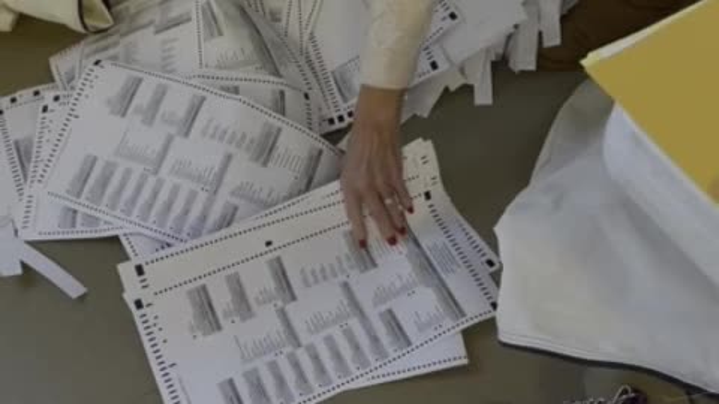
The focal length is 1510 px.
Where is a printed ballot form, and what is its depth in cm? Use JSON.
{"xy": [177, 154], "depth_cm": 194.7}
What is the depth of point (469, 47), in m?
2.008
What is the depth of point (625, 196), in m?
1.520
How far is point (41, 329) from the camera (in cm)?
188.5
